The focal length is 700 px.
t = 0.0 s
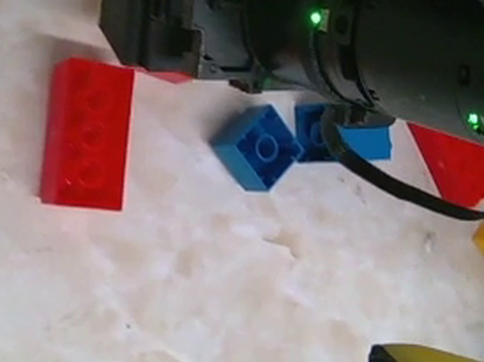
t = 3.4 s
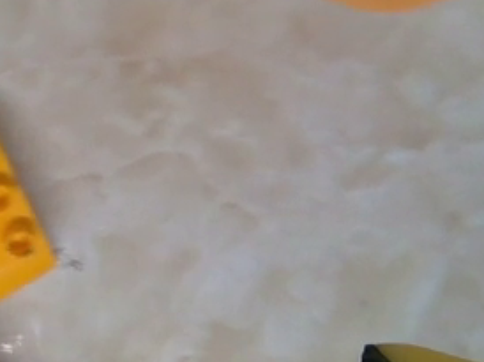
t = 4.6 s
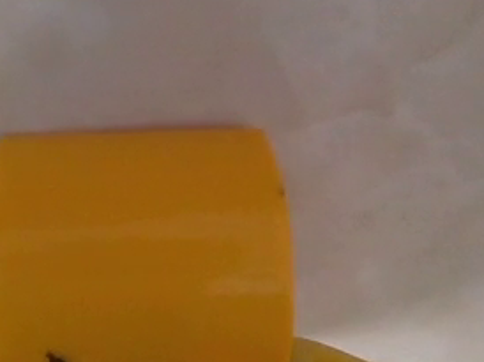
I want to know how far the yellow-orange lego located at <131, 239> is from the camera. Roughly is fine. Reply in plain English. Depth: 7 cm.
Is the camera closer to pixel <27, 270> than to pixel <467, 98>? yes
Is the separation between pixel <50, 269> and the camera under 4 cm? no
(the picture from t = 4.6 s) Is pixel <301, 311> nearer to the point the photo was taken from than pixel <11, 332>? no
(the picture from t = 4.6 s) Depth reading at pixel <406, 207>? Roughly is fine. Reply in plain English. About 10 cm.
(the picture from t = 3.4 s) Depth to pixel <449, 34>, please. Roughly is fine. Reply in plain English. Approximately 30 cm.
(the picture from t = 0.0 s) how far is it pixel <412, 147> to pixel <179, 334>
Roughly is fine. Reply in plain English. Roughly 19 cm in a straight line.
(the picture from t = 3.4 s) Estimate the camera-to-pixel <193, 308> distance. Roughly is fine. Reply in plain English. About 27 cm from the camera.
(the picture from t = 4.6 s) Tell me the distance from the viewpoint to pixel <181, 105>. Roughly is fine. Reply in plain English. Approximately 8 cm.
